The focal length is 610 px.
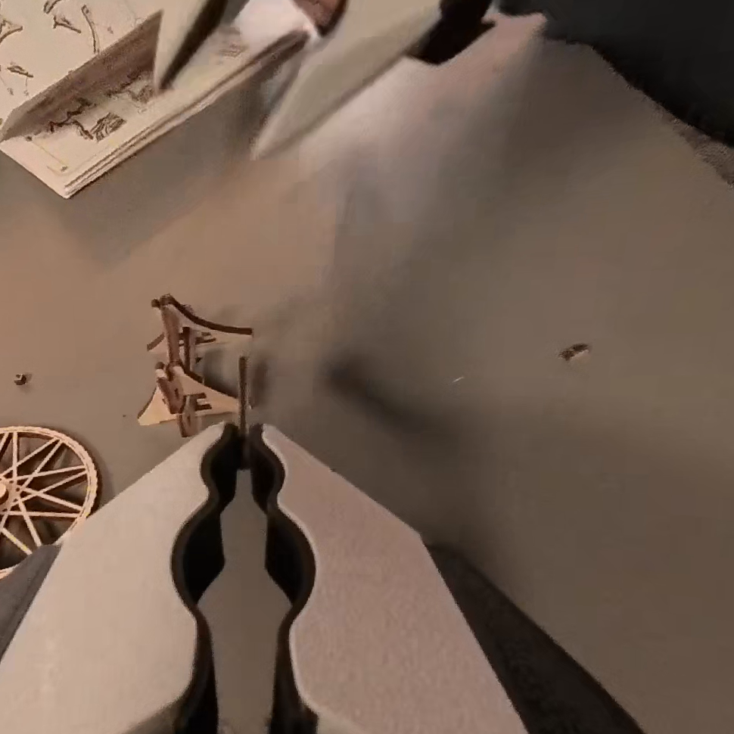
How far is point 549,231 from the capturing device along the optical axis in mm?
246

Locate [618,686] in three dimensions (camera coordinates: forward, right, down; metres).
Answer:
(0.141, 0.056, 0.074)

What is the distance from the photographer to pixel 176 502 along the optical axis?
0.321ft

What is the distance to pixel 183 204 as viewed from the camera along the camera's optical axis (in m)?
0.288

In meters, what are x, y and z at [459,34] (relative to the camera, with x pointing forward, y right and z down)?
(0.298, 0.031, -0.131)

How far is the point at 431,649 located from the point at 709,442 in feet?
0.441

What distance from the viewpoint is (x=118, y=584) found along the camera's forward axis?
0.078 metres

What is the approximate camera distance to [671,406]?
19.2 cm

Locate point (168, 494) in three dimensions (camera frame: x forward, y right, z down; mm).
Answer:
(100, -35, 22)

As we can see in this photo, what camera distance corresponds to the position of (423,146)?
0.292 metres

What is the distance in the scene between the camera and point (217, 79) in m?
0.345

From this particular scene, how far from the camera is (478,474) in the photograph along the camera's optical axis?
0.594 feet

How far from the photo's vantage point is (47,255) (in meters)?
0.277
